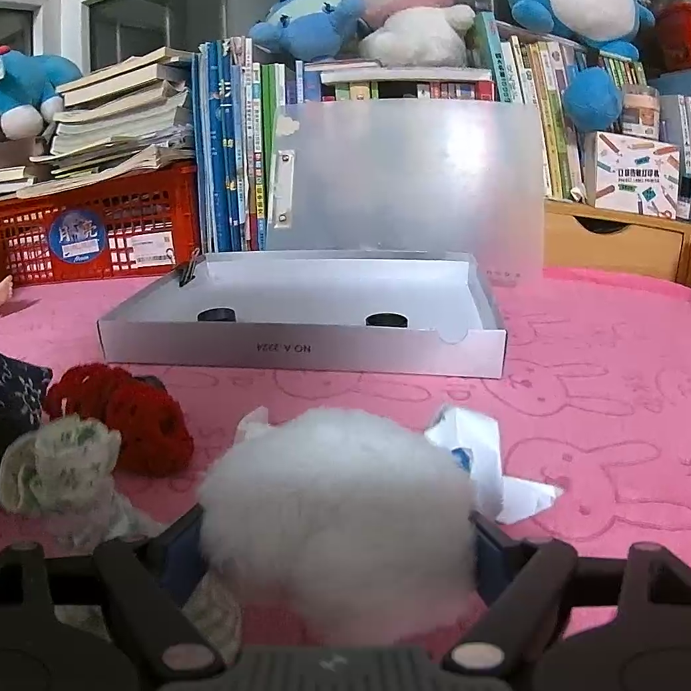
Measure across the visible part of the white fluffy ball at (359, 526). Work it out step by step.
True span ~ 6.7 cm
Endpoints: (200, 530), (471, 524)
Apparent span = sqrt((471 - 200)**2 + (530 - 524)**2) = 271 px
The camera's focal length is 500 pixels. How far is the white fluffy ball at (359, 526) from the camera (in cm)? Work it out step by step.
Depth = focal length * true span / apparent span = 500 * 6.7 / 271 = 12.4 cm
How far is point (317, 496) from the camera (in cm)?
11.7
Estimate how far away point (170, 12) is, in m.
0.70
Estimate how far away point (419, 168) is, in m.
0.51
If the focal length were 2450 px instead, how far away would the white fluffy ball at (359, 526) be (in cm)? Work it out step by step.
Depth = focal length * true span / apparent span = 2450 * 6.7 / 271 = 60.6 cm
